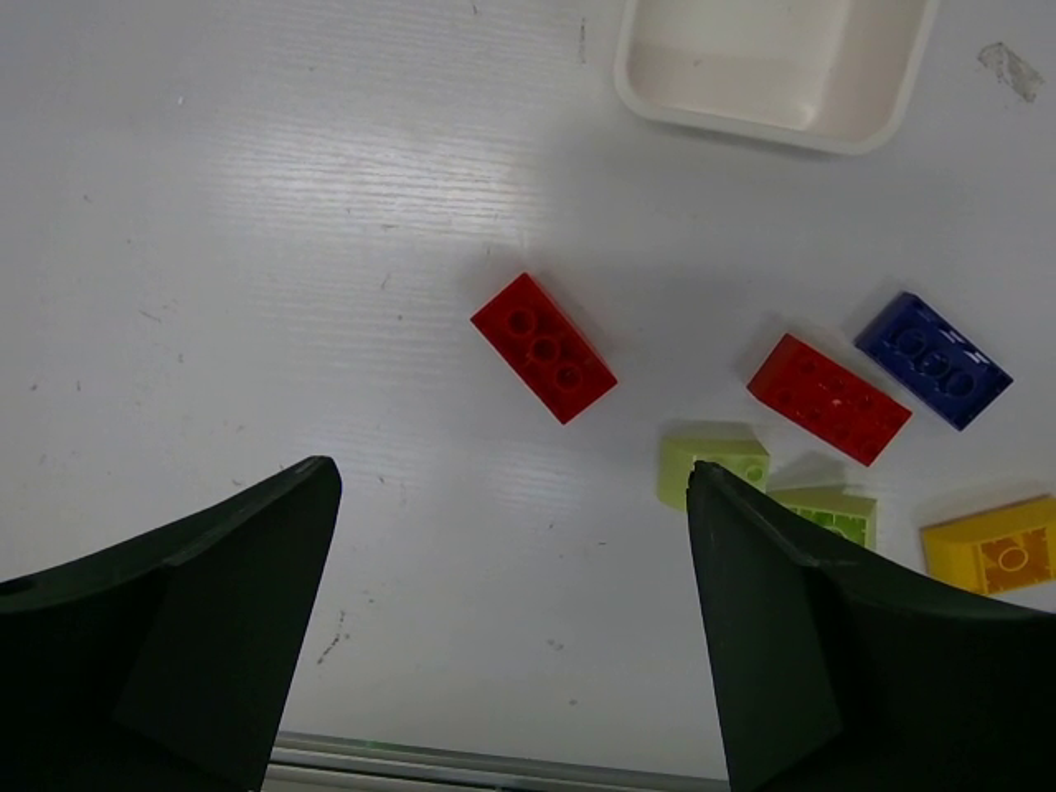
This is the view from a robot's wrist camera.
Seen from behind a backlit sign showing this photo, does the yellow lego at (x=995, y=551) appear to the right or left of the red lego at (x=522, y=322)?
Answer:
Left
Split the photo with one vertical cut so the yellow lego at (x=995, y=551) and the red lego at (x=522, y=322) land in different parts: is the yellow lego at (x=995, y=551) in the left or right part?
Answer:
Right
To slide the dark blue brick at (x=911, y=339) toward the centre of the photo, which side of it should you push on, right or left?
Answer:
Right
